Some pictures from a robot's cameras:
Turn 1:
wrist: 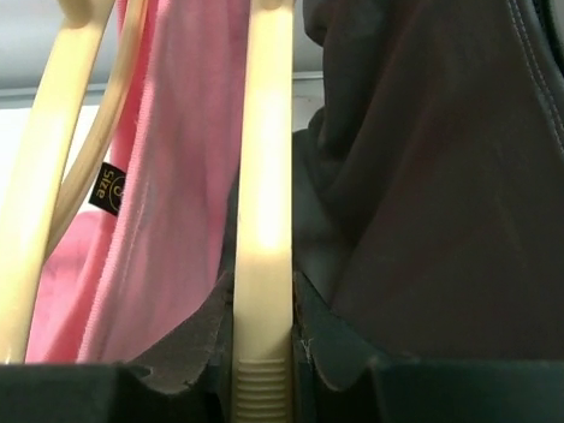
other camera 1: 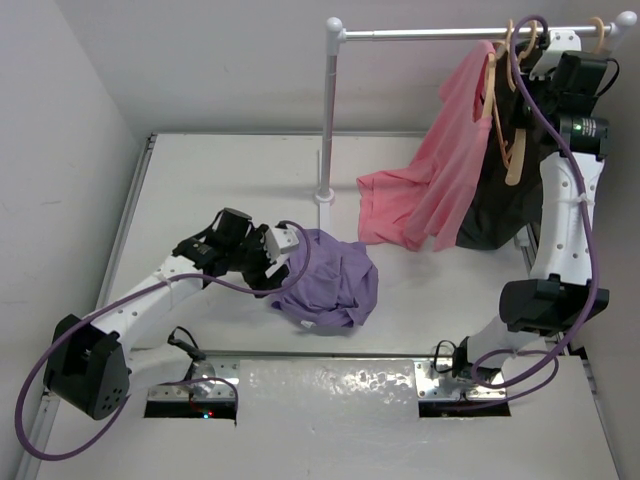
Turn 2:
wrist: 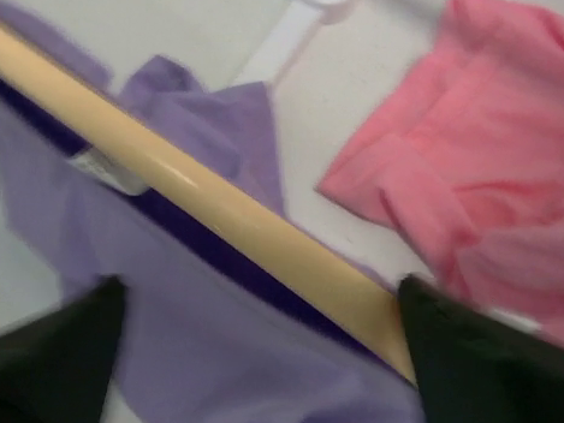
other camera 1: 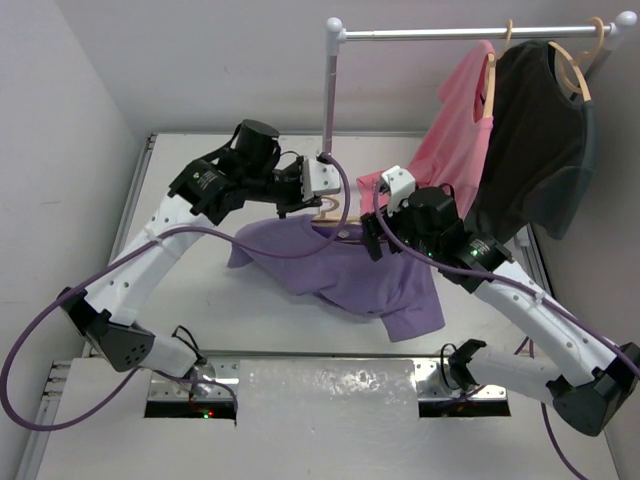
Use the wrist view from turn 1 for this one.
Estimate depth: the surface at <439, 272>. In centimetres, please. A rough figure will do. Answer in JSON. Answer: {"result_cm": 27}
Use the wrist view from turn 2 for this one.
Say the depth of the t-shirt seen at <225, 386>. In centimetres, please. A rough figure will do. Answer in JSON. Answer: {"result_cm": 29}
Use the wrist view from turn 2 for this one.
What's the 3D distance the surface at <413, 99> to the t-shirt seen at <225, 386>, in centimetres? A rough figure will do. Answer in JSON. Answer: {"result_cm": 28}
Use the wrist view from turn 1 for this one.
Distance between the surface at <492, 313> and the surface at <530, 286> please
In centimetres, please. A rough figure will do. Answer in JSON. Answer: {"result_cm": 3}
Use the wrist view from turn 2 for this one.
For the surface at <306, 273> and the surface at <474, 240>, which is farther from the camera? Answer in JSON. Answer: {"result": "surface at <474, 240>"}
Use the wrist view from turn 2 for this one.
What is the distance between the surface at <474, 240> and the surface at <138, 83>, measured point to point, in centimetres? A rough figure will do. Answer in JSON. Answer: {"result_cm": 30}
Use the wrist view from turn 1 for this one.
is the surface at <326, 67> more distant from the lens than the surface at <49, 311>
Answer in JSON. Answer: {"result": false}
